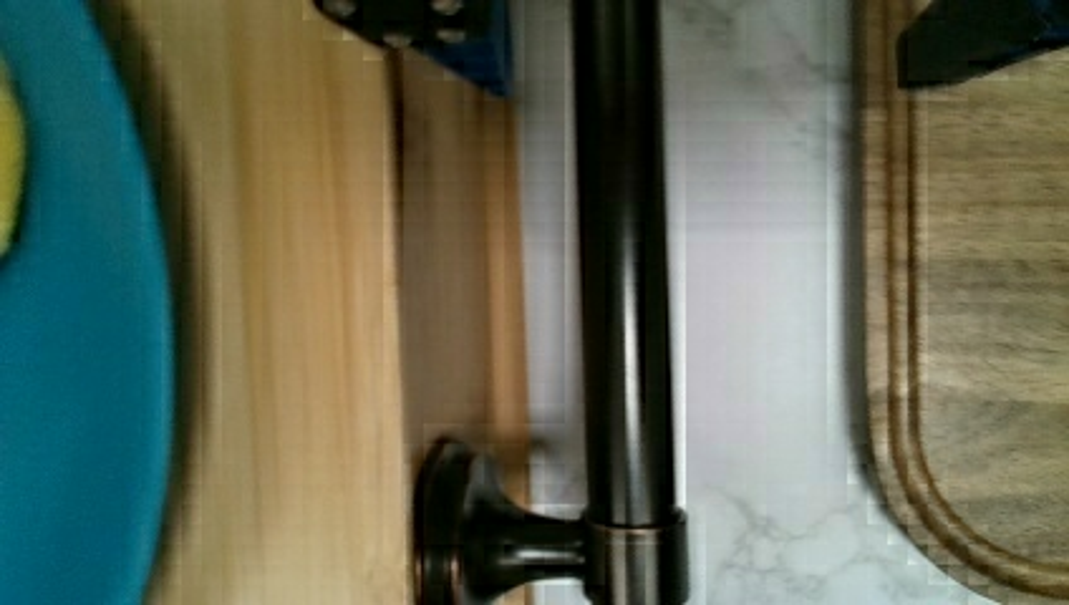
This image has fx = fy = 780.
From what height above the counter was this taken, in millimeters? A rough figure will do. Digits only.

264

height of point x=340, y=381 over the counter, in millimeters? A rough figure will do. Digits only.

127

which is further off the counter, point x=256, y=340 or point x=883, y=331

point x=256, y=340

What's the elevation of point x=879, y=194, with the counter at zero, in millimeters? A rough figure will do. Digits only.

15

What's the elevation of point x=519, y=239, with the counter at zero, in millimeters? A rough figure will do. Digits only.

0

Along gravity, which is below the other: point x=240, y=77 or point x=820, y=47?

point x=820, y=47

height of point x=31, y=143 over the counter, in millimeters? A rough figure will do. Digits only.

135

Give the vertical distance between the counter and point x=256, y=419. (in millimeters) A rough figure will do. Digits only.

127

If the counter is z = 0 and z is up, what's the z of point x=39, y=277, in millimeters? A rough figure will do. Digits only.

132

